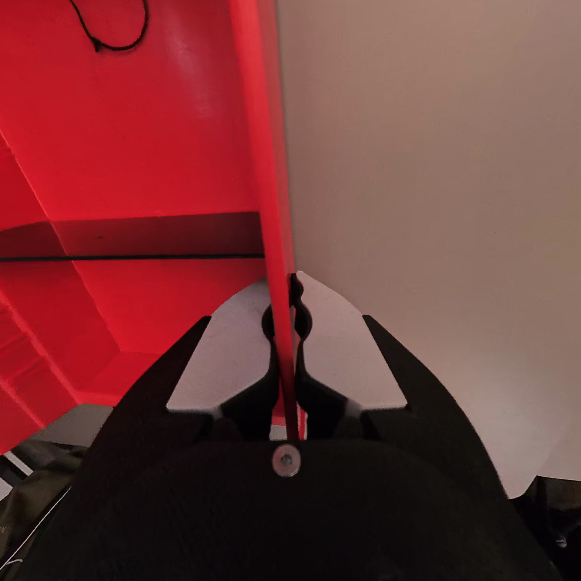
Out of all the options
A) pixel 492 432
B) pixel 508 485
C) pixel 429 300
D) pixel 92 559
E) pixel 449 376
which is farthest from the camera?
pixel 508 485

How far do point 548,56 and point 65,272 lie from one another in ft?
1.037

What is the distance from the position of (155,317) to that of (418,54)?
9.51 inches

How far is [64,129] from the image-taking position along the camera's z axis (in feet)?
0.482

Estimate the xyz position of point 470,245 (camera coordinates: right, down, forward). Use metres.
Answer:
(0.110, -0.027, 0.149)

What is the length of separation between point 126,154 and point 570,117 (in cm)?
23.4

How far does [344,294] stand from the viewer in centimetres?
18.0

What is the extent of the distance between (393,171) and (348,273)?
0.067 metres

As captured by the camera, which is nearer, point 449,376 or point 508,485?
point 449,376

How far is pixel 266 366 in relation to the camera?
2.96 inches

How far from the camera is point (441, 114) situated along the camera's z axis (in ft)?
0.397

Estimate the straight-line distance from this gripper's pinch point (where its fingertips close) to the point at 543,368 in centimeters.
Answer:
20.3

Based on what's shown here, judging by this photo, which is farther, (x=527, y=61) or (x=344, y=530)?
(x=527, y=61)

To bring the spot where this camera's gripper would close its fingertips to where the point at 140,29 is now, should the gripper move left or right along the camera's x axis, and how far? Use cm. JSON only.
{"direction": "left", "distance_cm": 7.2}

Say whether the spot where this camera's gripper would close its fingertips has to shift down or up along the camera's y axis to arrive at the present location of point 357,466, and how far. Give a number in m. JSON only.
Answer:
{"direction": "down", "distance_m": 0.042}

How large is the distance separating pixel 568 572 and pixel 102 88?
198.4cm

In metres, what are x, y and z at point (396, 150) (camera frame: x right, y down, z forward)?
(0.057, -0.076, 0.132)

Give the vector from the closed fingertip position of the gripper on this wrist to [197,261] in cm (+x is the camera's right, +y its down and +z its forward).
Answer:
(-6.7, -1.4, 3.3)

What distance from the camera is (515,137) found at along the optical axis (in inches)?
4.75

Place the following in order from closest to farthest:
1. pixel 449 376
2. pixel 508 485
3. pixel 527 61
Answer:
pixel 527 61
pixel 449 376
pixel 508 485

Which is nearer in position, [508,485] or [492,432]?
[492,432]

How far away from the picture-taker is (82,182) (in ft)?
0.528

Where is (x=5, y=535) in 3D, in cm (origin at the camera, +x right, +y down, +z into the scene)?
(-44.7, 38.3, 38.2)

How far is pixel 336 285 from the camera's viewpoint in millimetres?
177

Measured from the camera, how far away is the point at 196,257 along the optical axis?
4.89 inches

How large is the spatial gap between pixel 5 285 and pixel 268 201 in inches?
8.12

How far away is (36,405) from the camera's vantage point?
182mm
